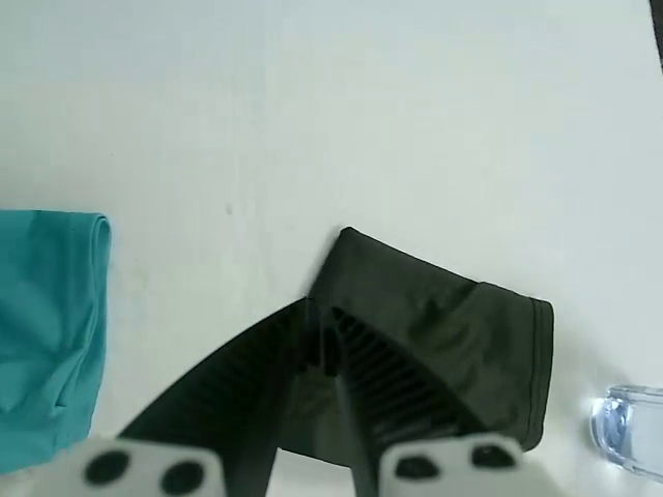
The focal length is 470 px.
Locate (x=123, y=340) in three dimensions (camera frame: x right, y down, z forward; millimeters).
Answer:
(-139, 58, 299)

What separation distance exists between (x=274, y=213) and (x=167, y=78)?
0.12 meters

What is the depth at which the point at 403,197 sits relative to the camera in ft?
1.15

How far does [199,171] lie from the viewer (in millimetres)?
327

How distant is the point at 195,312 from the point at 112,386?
6.6 cm

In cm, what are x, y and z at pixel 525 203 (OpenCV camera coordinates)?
(14.4, -3.6, 36.8)

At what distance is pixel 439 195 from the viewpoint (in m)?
0.36

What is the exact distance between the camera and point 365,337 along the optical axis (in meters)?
0.12

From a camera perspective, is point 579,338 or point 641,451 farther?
point 579,338

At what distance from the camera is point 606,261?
373 millimetres

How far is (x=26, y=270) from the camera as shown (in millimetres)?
279

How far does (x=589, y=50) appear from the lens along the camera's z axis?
405mm

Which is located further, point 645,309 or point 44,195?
point 645,309

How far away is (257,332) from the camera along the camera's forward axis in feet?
0.39

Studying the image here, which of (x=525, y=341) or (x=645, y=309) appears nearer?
(x=525, y=341)

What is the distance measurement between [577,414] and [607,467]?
44mm

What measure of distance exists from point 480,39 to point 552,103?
0.08m

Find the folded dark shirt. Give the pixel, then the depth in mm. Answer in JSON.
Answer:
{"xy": [445, 331], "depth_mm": 320}

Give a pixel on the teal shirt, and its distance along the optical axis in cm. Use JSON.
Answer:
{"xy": [47, 321], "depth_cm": 27.7}
